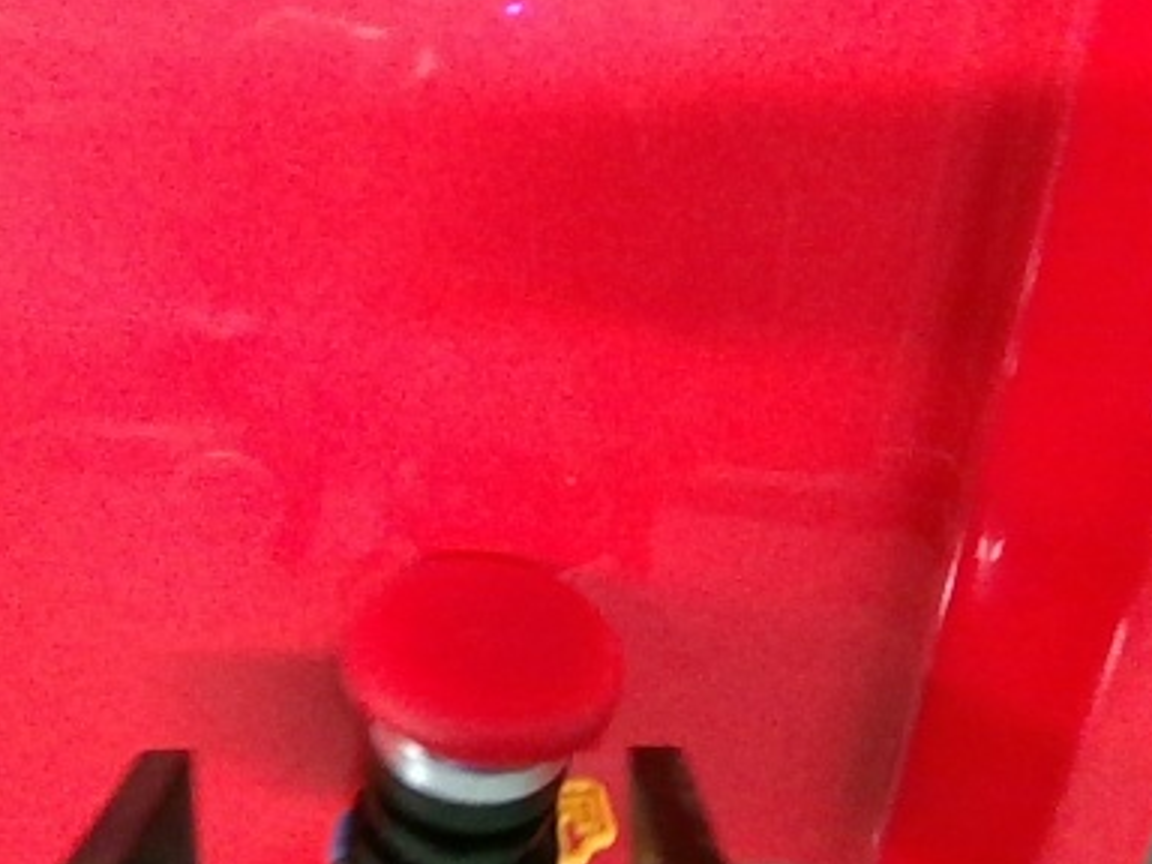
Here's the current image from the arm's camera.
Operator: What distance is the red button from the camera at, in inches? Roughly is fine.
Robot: 6
